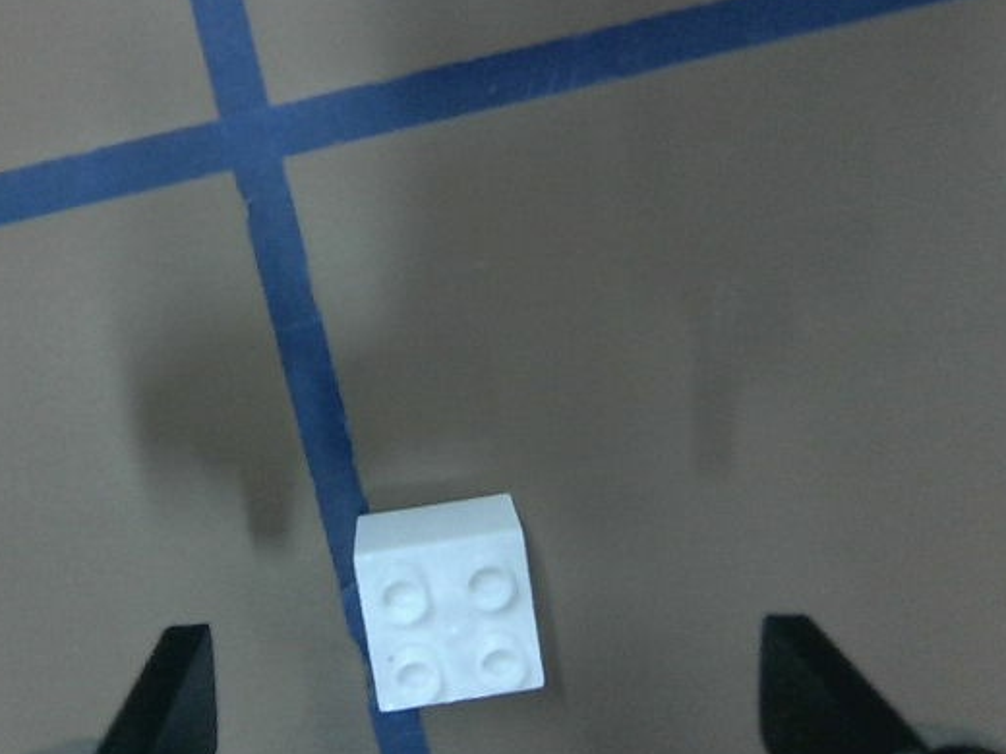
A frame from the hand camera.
Does the block have a width larger than 5.4 cm? no
I'd like the distance from the camera to the block. No need to be exact. approx. 17 cm
